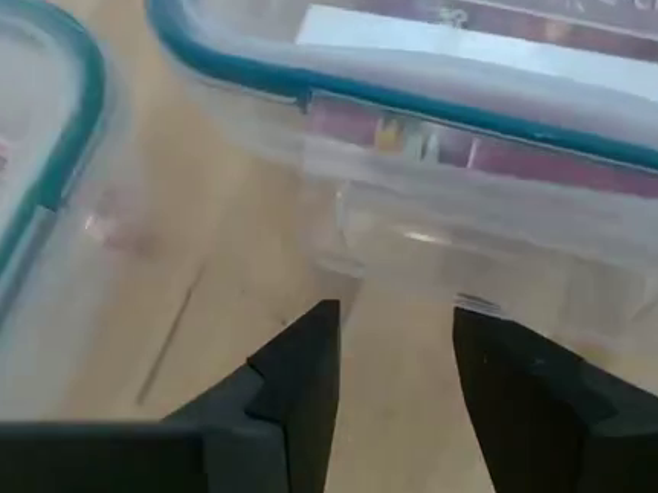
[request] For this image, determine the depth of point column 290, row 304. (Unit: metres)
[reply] 0.166 m
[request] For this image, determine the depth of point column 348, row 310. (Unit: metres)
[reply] 0.164 m
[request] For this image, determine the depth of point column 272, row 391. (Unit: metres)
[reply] 0.066 m
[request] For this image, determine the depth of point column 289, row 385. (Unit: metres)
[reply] 0.067 m
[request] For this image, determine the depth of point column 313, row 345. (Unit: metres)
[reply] 0.081 m
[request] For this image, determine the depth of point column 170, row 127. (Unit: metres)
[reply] 0.186 m
